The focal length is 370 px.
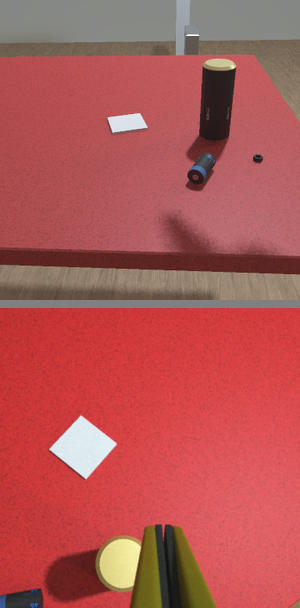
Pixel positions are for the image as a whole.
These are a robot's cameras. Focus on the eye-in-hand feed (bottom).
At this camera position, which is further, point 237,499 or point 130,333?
point 130,333

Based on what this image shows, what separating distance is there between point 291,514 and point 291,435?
121mm

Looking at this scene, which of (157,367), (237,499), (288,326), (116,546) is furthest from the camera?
(288,326)

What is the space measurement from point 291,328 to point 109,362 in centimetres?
30.9

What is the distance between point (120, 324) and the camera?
585mm

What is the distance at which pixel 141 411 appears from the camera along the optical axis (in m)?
0.55

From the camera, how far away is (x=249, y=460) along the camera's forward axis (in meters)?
0.54

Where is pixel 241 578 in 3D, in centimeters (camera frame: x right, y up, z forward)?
(12.1, -15.8, 48.9)

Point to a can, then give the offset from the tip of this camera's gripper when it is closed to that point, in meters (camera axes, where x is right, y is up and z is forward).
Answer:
(118, 562), offset (-0.034, -0.076, 0.234)

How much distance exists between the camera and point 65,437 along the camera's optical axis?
1.693 feet

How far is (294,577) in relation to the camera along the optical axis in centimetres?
49.7

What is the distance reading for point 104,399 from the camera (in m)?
0.54

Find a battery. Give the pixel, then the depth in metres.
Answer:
(21,599), 0.430 metres

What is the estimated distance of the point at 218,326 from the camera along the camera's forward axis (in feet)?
1.98

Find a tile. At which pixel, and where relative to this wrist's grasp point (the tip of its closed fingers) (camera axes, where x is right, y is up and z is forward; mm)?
(83, 447), offset (-98, 39, 399)

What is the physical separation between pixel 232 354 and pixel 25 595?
0.46 m

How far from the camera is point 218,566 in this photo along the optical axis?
1.609 feet

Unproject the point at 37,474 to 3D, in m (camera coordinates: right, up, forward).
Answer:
(-0.154, -0.022, 0.502)

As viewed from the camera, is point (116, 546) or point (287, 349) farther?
point (287, 349)

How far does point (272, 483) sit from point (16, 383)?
0.40m
